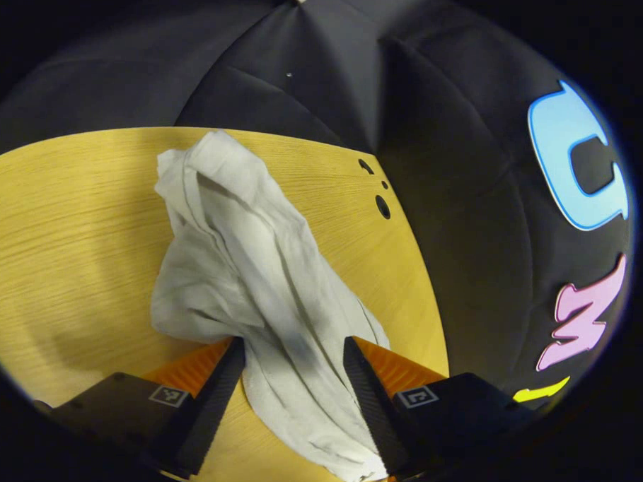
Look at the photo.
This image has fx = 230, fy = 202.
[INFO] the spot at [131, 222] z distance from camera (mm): 98
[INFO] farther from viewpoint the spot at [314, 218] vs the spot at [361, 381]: spot at [314, 218]
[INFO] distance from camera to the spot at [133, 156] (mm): 103
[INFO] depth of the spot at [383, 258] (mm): 345
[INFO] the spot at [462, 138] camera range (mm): 359
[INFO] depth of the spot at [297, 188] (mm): 239
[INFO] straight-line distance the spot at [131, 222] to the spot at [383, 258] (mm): 325
